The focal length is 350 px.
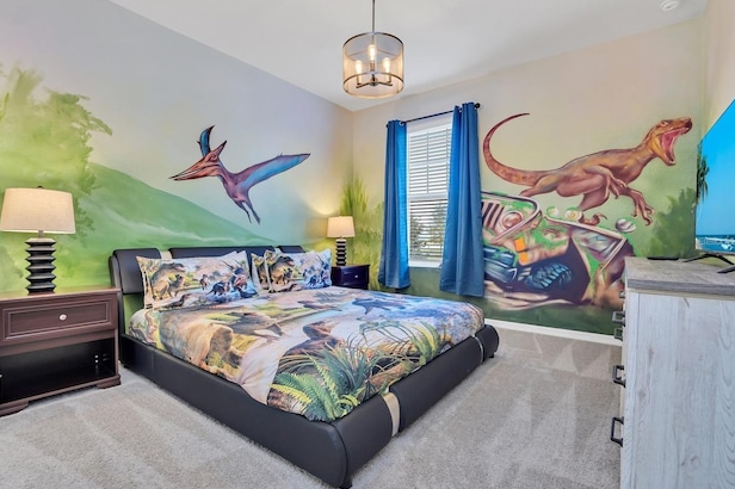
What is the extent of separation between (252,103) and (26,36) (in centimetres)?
183

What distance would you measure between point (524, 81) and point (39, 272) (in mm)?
4574

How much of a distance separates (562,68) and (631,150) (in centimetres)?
108

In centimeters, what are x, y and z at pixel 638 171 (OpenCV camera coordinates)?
(250, -68, 322)

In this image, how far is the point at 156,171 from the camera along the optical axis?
308 centimetres

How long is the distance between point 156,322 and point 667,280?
274 cm

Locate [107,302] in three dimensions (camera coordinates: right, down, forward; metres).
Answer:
(-1.81, 0.40, 2.37)

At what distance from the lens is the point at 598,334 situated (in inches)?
135

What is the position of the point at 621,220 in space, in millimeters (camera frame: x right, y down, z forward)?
(2393, -233, 3310)

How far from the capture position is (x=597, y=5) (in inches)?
110

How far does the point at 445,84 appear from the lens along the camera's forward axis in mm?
4239

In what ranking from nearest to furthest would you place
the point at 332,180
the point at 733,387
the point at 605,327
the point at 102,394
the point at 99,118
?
the point at 733,387 → the point at 102,394 → the point at 99,118 → the point at 605,327 → the point at 332,180

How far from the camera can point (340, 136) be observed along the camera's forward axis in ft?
16.4

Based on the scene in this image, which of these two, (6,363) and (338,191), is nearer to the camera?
(6,363)

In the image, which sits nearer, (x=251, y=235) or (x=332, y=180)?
(x=251, y=235)

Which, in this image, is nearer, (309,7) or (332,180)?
(309,7)

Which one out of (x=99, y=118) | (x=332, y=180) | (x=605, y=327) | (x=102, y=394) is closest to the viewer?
(x=102, y=394)

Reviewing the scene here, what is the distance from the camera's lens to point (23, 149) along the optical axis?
2375 mm

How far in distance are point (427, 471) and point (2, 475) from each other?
184cm

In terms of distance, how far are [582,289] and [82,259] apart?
175 inches

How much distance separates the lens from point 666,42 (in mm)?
3083

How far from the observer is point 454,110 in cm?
419

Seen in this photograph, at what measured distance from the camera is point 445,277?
4257mm
